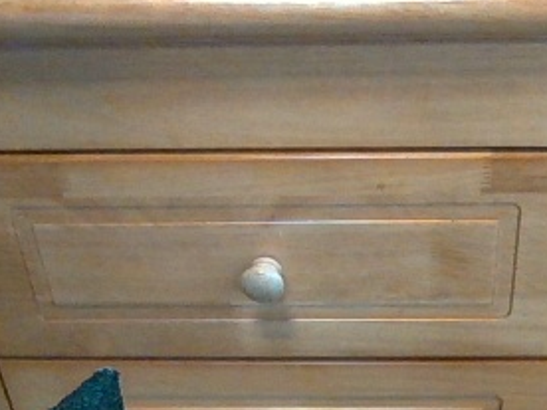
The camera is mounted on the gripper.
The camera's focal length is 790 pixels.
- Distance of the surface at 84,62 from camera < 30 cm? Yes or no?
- No
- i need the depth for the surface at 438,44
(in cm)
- 38.2 cm
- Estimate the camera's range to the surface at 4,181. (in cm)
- 45.6 cm
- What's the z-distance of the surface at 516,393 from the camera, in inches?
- 19.6 in
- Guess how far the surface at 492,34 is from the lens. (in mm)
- 370 mm
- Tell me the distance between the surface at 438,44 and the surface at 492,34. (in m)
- 0.027 m
